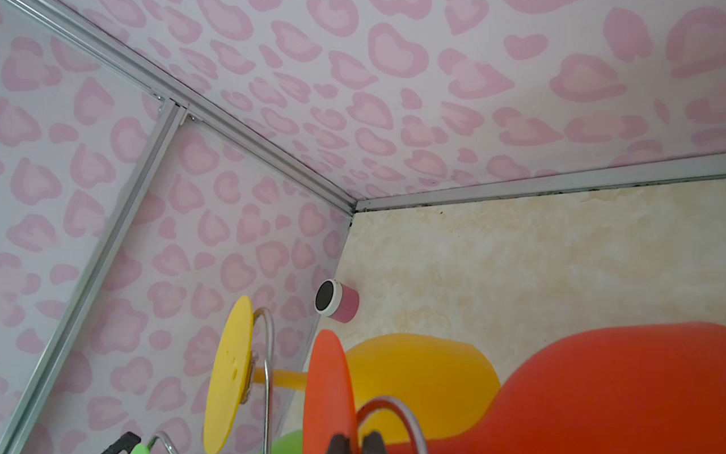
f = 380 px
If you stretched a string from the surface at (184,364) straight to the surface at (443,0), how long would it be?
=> 677 millimeters
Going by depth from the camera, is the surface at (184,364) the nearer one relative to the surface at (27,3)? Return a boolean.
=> false
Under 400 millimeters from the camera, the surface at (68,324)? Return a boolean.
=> false
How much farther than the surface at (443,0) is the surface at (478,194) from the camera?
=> 243 millimeters
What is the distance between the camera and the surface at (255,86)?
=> 590 millimeters
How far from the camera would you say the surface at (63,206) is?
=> 582 millimeters
